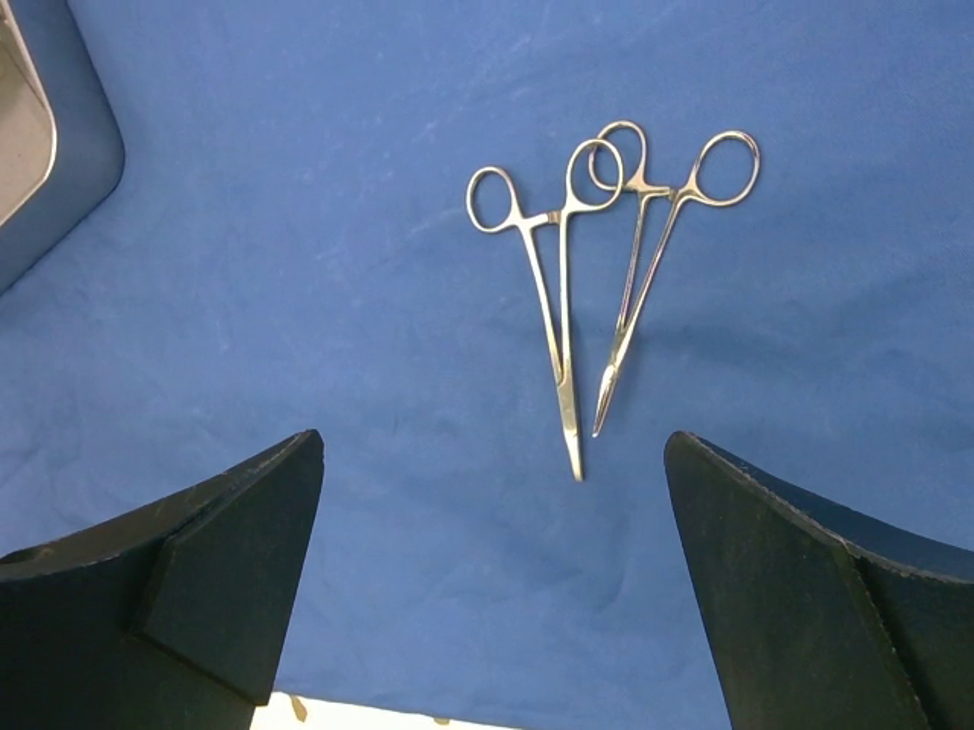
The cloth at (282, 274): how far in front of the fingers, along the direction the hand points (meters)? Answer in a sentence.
Looking down the gripper's axis, the fingertips are behind the cloth at (282, 274) by 0.158 m.
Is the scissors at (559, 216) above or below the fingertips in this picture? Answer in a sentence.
The scissors at (559, 216) appears above the fingertips in the picture.
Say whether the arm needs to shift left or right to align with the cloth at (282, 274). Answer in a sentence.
Relative to my fingers, the cloth at (282, 274) is on my left.
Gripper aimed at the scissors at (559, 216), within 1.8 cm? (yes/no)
No.
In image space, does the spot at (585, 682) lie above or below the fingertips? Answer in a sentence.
The spot at (585, 682) appears below the fingertips in the 2D image.
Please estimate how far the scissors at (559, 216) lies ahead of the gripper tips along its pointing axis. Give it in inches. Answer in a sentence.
The fingertips would come level with the scissors at (559, 216) after a forward move of 5.0 in.
